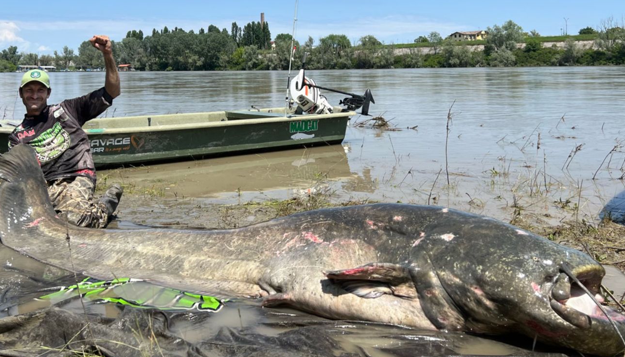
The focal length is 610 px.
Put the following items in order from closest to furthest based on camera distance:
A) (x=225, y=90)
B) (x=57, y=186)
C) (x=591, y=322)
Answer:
(x=591, y=322), (x=57, y=186), (x=225, y=90)

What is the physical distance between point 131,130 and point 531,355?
24.5 feet

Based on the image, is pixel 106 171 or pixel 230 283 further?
pixel 106 171

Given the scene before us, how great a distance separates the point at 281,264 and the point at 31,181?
7.83 ft

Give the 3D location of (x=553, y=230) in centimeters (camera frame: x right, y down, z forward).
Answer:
(219, 47, 555)

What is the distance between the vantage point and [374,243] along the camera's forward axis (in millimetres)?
3642

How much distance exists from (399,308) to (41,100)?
12.9ft

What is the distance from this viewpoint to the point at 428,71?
62096mm

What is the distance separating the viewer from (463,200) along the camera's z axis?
7.02m

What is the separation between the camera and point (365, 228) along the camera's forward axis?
12.3 ft

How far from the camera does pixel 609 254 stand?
4.78m

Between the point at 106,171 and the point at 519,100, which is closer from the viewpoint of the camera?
the point at 106,171

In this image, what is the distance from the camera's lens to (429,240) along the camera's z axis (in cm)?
342

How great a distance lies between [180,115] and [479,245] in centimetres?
974

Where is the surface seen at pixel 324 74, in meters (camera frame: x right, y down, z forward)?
(1.04, -9.28, 54.52)

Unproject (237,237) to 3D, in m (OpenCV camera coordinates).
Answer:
(-0.51, 0.40, 4.18)

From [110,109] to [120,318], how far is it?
16983mm

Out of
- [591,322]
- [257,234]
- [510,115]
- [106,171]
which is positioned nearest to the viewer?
[591,322]

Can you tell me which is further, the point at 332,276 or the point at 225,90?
the point at 225,90

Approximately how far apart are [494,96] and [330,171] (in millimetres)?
16587

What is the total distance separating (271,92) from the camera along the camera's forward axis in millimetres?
29232

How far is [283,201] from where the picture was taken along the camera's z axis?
6.70 m

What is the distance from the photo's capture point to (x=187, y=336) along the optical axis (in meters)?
3.35
